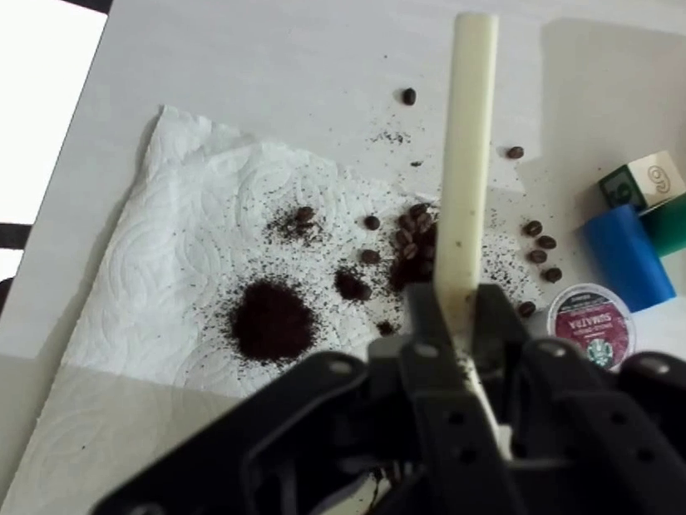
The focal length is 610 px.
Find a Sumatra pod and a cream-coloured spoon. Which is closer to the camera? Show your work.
Sumatra pod: at (593, 324), depth: about 31.1 cm
Cream-coloured spoon: at (466, 147), depth: about 15.5 cm
Compare the depths: 15.5 < 31.1
Answer: cream-coloured spoon
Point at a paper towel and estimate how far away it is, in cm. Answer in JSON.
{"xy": [183, 207], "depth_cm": 33.3}
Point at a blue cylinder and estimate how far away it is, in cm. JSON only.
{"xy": [628, 257], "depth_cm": 35.0}
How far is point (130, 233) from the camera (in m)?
0.32
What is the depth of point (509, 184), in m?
0.38
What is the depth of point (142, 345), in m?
0.31
